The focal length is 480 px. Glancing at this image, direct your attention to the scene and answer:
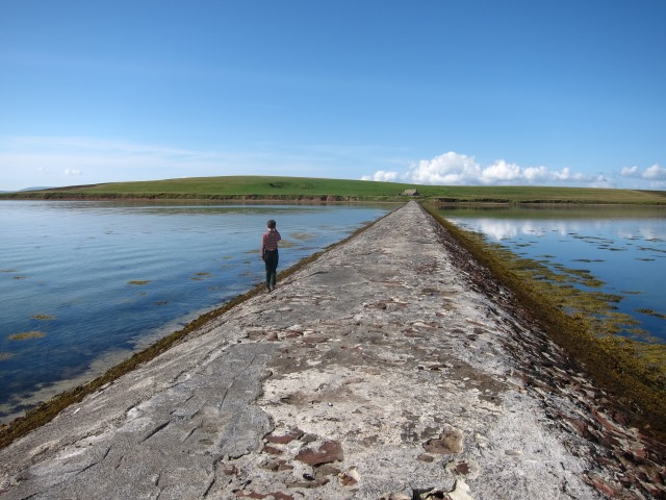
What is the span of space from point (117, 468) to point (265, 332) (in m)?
3.89

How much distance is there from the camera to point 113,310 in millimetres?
13930

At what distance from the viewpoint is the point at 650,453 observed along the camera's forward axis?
4.68 metres

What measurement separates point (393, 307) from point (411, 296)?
3.69 feet

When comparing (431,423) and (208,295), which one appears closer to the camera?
(431,423)

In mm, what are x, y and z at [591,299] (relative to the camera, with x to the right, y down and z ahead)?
(8250, 1577, 15320)

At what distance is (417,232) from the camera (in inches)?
1037

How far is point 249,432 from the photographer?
4.45 meters

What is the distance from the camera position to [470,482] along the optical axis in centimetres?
371

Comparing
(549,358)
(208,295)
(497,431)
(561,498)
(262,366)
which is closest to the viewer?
(561,498)

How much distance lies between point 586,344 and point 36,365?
1131 centimetres

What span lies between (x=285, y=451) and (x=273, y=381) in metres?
1.57

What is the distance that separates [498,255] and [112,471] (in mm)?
24994

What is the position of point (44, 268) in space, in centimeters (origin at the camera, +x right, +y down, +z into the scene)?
(-1270, 80, 2112)

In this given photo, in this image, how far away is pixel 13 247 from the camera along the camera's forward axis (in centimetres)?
2783

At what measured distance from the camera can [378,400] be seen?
5109mm

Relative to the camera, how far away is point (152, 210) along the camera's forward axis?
2864 inches

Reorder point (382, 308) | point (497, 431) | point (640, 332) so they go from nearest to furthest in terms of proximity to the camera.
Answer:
point (497, 431) < point (382, 308) < point (640, 332)

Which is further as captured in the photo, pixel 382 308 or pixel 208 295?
pixel 208 295

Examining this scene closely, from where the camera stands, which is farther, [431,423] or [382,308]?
[382,308]

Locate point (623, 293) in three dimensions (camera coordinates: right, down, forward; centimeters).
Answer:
(1007, 150, 1662)

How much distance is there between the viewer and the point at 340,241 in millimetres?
30844

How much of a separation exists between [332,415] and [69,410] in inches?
154
